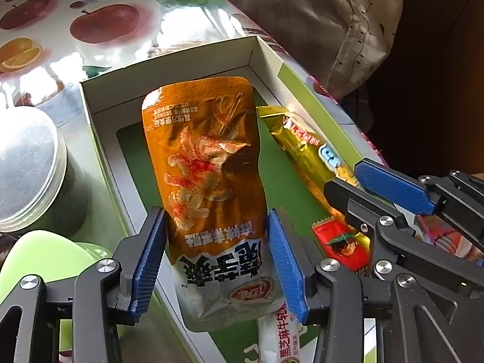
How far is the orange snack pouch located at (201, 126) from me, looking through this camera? 11 cm.
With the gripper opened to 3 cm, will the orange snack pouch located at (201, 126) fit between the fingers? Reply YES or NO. NO.
